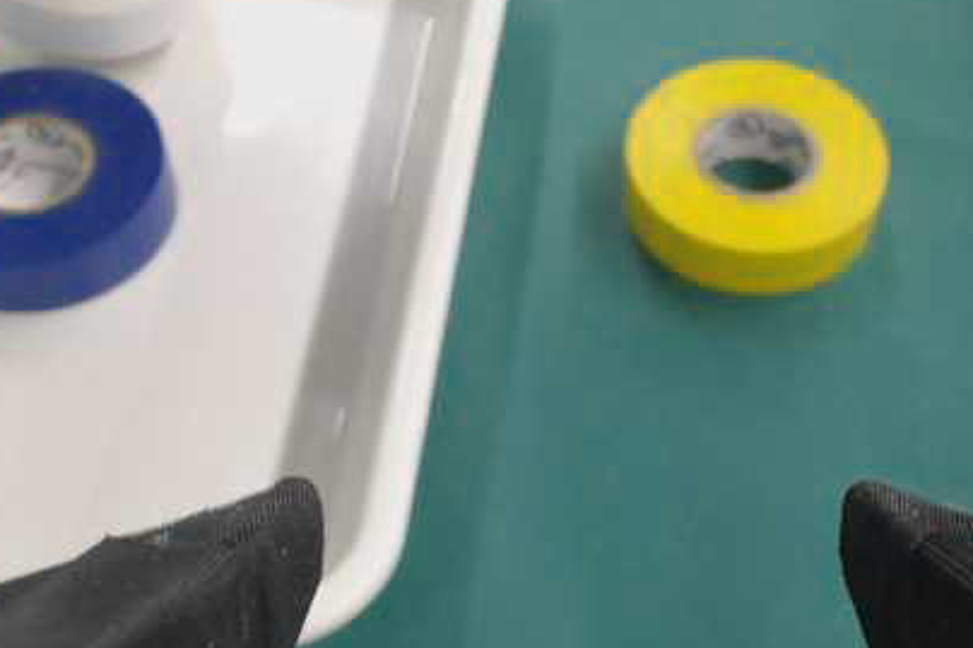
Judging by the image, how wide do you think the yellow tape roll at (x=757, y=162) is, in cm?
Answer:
7.4 centimeters, roughly.
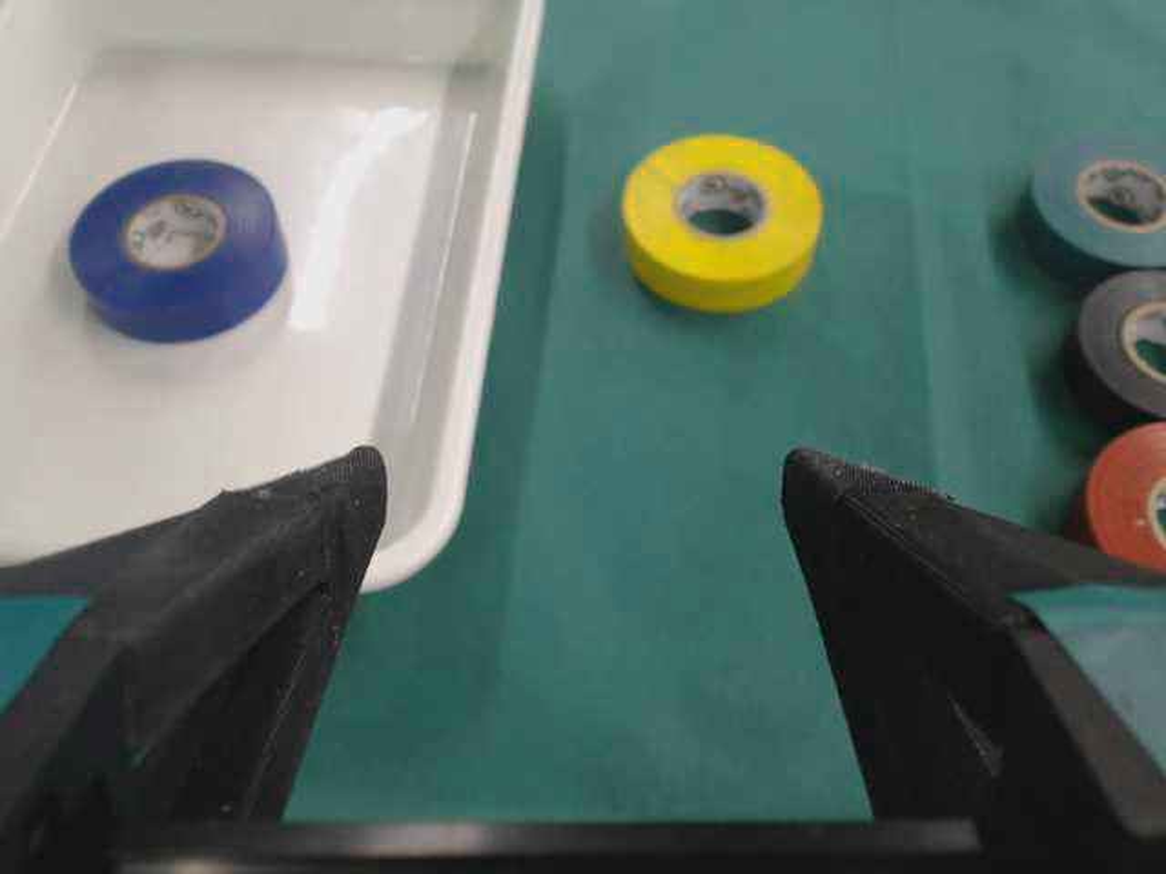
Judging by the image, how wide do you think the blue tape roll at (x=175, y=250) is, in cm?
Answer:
7.2 centimeters, roughly.
